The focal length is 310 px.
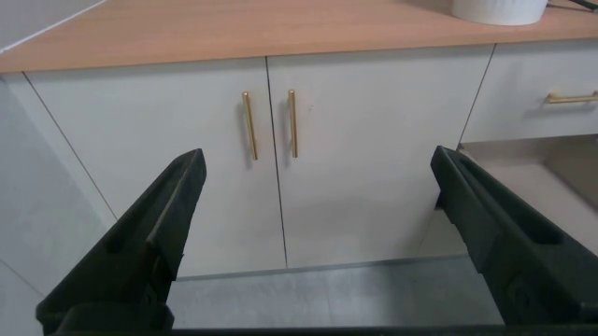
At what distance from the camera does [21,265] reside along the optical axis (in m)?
0.514

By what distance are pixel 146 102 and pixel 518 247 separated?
1.895ft

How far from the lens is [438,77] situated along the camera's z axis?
0.552 meters

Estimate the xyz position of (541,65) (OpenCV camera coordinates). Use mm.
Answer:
(440, -189, 555)

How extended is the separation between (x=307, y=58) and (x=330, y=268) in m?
0.755

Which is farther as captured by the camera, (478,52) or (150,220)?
(478,52)

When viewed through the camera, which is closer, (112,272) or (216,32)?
(112,272)

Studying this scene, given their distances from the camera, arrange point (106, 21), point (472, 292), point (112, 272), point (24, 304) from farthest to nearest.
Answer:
point (472, 292) > point (106, 21) > point (24, 304) > point (112, 272)

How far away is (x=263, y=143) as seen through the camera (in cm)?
62.0

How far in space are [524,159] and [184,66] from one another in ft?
2.885

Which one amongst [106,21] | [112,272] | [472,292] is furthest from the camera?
[472,292]

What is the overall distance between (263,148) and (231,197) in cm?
16.1

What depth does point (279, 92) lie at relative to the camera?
1.793 ft

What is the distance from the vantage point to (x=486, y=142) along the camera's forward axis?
2.572 ft

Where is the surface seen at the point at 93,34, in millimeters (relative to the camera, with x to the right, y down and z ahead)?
(-380, -255, 576)

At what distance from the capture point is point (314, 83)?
0.540m

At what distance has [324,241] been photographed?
864 millimetres

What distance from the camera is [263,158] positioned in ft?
2.117

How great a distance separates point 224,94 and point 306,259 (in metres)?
0.572

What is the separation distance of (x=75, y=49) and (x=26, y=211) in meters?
0.286

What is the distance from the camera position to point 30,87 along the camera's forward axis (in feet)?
1.660

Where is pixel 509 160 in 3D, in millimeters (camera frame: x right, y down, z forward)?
(581, -29, 842)
